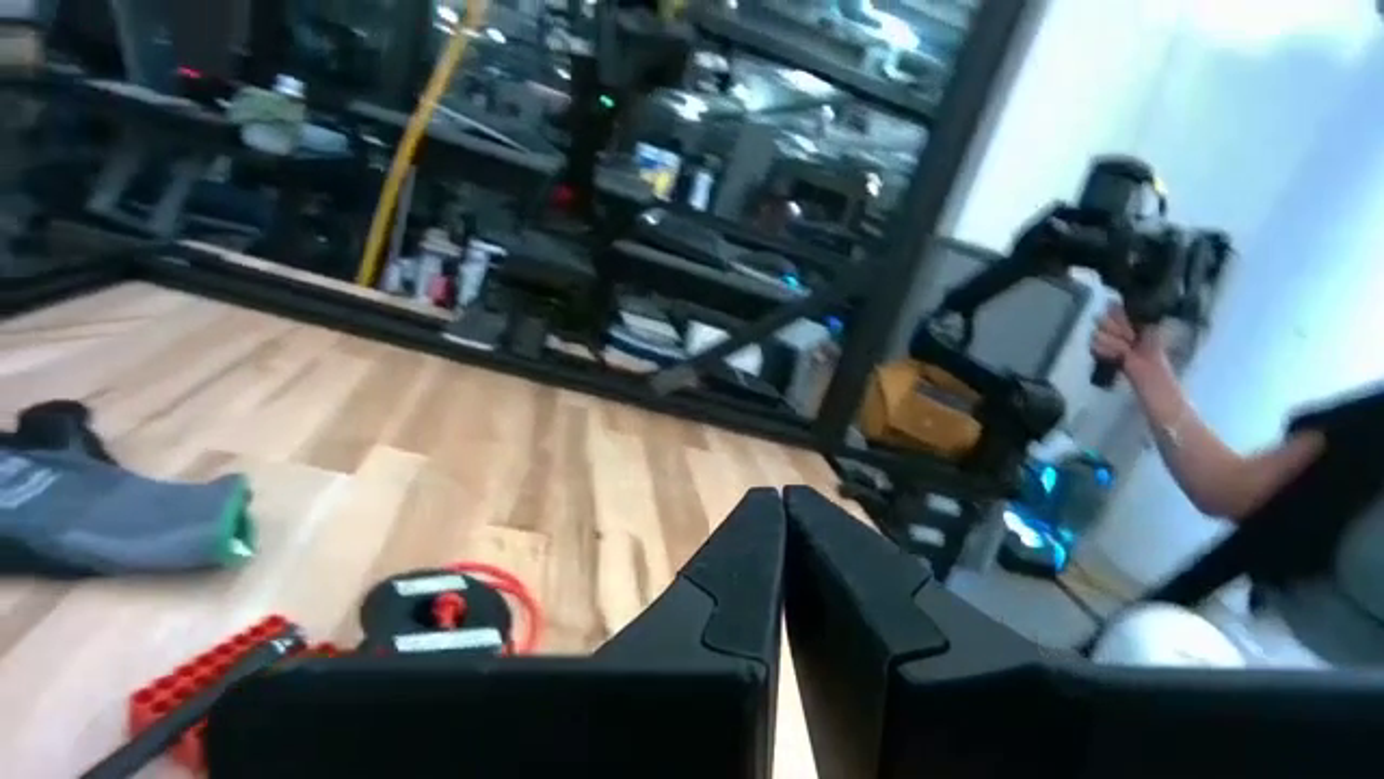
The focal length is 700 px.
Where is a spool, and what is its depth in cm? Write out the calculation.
Position in the image: (435, 613)
Edges: (360, 612), (509, 612)
Apparent size = 509 - 360 = 149 px
Real size ≈ 6.6 cm
Depth = focal length * real size / apparent size = 700 * 6.6 / 149 = 31.0 cm
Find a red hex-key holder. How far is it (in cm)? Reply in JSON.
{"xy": [156, 700], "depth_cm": 25.8}
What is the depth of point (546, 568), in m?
0.44
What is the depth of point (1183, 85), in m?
2.48
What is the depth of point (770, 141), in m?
3.37
